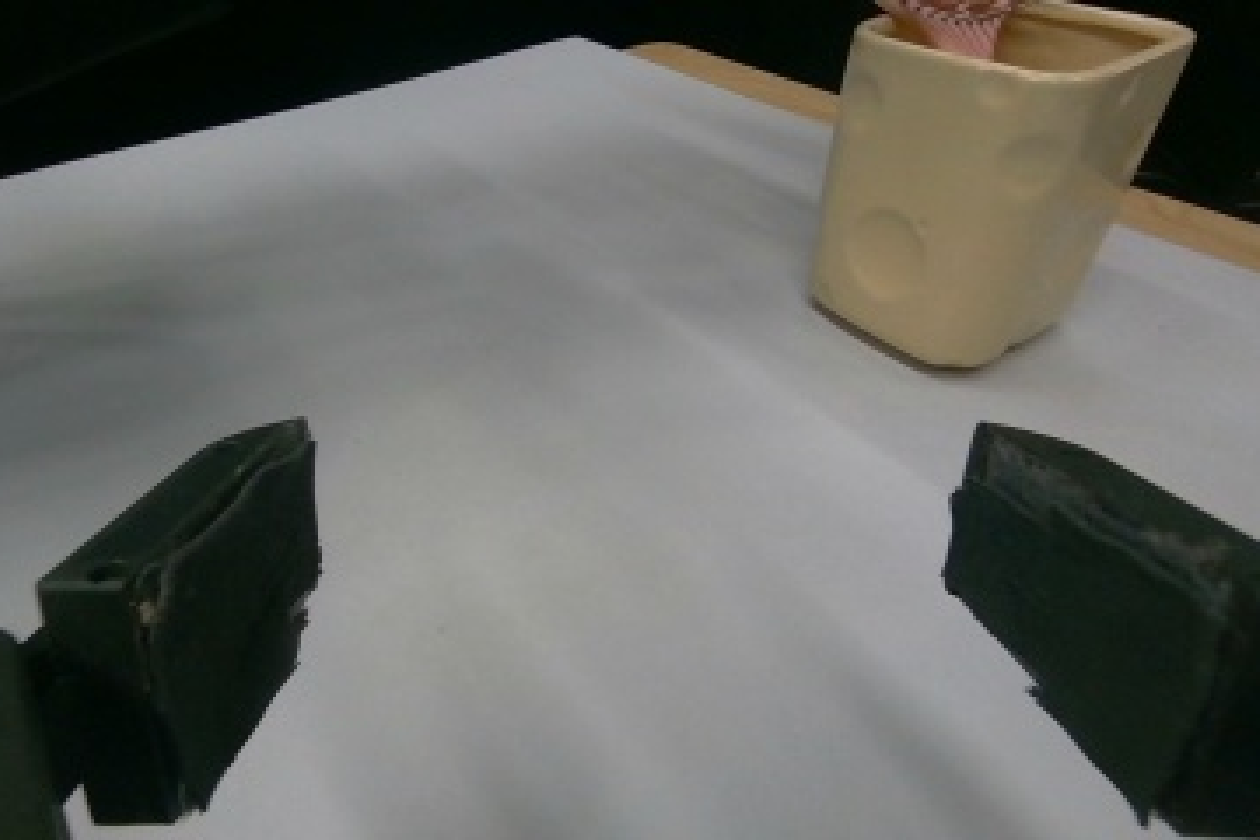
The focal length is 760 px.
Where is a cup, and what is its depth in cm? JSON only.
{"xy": [985, 148], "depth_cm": 22.7}
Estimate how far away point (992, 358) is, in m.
0.277
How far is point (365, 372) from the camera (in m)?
0.304
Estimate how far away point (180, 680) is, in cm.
6.5
